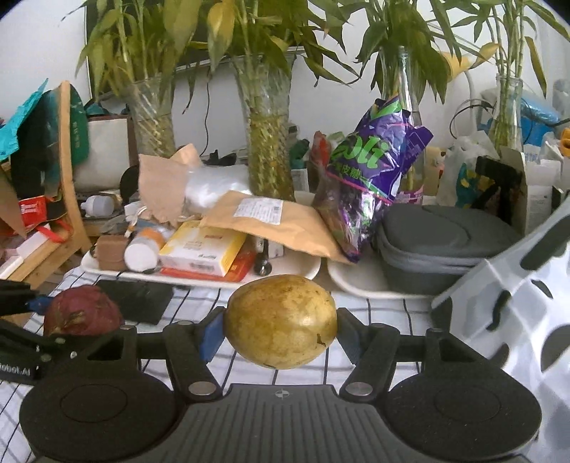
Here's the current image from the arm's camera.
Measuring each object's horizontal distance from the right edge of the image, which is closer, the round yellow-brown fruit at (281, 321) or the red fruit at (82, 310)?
The round yellow-brown fruit.
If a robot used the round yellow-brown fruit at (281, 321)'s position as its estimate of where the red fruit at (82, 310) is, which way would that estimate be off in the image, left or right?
Right.
